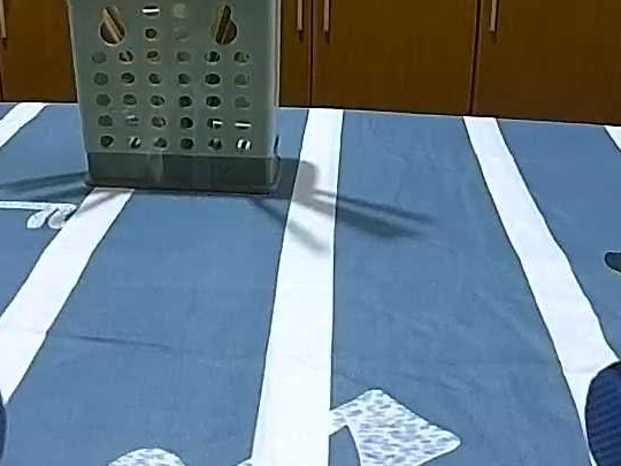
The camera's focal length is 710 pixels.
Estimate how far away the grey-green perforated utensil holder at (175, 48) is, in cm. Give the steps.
True size ≈ 12.9 cm
Edges: (75, 73), (278, 73)
Apparent size = 278 - 75 = 203 px
Distance = focal length · true size / apparent size = 710 · 12.9 / 203 = 45.1 cm
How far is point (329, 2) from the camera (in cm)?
153.8
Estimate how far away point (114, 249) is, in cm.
38.2
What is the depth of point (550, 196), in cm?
45.5
